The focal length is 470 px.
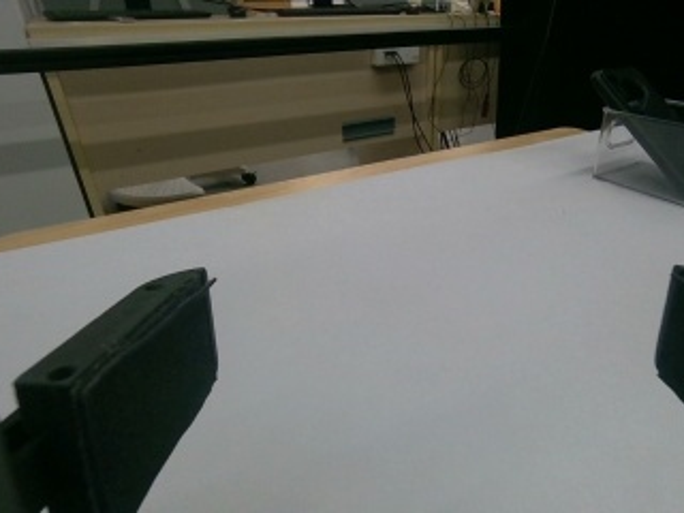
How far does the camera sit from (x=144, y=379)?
0.232 feet

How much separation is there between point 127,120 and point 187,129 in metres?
0.16

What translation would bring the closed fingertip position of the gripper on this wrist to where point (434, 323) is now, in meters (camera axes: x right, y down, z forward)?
(0.036, 0.033, 0.164)

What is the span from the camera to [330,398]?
0.749 feet

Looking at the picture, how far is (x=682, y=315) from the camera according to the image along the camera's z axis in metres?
0.08

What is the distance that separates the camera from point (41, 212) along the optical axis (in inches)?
51.71

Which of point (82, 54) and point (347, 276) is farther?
point (82, 54)

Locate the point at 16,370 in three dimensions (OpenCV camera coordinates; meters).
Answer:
(-0.172, 0.061, 0.262)

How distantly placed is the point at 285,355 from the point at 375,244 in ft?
0.46

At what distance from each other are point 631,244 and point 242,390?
0.31 meters

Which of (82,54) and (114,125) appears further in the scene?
(114,125)

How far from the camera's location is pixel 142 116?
1343 millimetres

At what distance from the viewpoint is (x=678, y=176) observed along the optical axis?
397 mm

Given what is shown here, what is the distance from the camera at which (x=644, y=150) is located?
1.382 ft

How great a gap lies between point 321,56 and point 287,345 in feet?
4.56

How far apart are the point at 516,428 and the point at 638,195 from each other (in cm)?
34.3

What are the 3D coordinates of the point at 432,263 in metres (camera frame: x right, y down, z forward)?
(0.067, 0.006, 0.337)

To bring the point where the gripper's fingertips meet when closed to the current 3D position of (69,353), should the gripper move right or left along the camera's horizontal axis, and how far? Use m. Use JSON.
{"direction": "left", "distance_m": 0.057}

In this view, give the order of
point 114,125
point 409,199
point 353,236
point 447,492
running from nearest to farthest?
point 447,492 < point 353,236 < point 409,199 < point 114,125

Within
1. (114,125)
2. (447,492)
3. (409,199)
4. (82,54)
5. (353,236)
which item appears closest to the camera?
(447,492)

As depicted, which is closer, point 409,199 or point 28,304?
point 28,304

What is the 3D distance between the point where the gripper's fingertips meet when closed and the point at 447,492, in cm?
11.1

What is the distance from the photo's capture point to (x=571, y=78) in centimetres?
133.1

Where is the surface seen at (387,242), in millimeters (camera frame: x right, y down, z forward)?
(38, -11, 370)

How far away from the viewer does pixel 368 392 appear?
0.755 feet

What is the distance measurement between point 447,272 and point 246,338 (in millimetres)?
144

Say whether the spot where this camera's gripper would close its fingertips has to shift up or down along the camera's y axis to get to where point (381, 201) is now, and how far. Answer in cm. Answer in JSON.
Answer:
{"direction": "up", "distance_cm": 6.0}
